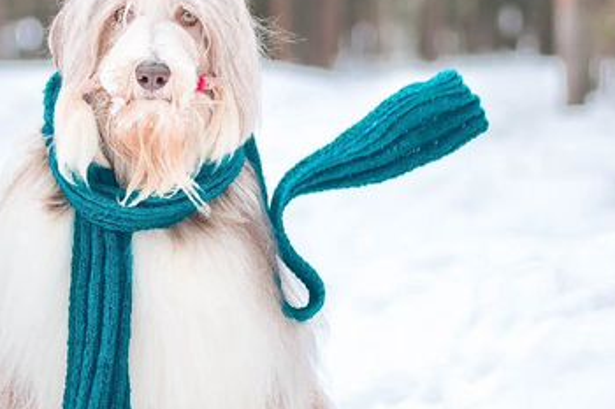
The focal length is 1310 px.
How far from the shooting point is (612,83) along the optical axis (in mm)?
20547

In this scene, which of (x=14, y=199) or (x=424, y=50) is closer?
(x=14, y=199)

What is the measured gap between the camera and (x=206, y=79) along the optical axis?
10.7 feet

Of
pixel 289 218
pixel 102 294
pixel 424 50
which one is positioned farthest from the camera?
pixel 424 50

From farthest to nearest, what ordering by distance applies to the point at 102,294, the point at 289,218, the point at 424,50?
the point at 424,50 > the point at 289,218 > the point at 102,294

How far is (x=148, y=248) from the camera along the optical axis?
3374 mm

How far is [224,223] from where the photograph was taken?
339cm

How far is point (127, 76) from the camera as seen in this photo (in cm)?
312

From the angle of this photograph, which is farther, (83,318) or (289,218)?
(289,218)

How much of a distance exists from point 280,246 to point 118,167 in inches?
20.3

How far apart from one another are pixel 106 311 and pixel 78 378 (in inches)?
7.3

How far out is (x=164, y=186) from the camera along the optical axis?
329 cm

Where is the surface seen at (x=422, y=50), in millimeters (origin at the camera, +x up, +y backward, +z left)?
(2849, -24261, -2112)

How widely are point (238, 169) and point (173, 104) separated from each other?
0.32 m

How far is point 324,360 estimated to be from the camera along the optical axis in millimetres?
5437

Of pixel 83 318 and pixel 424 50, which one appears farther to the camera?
pixel 424 50

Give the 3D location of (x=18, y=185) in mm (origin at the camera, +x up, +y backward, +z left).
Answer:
(52, -3475, 776)

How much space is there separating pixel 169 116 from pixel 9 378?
85 cm

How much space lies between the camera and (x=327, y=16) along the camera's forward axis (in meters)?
22.7

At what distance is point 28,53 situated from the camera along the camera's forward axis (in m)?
24.7

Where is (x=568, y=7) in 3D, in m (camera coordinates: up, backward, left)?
(1.77, -11.92, -2.34)

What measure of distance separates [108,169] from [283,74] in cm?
1046

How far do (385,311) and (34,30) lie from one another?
67.9ft
